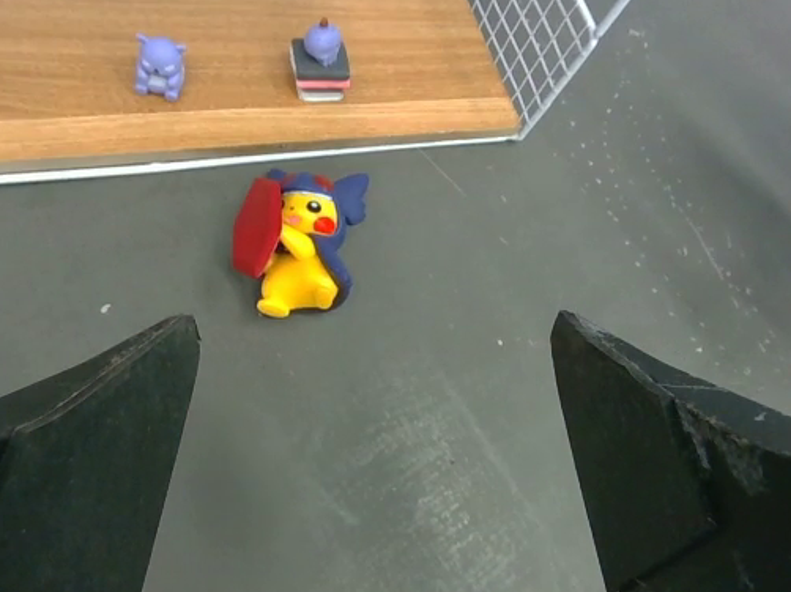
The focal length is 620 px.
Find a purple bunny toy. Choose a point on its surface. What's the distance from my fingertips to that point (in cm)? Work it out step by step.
Where the fingertips would meet: at (371, 330), depth: about 14.9 cm
Purple bunny toy: at (161, 57), depth: about 25.4 cm
Ahead = object depth - fingertip depth = 25.4 - 14.9 = 10.5 cm
Right of the fingertips: about -8.6 cm
Down from the fingertips: about -10.0 cm
Distance = sqrt(ahead^2 + right^2 + down^2) = sqrt(10.5^2 + (-8.6)^2 + (-10.0)^2) = 16.9 cm
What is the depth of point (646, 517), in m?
0.097
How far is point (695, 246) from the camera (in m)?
0.341
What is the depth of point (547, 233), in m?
0.316
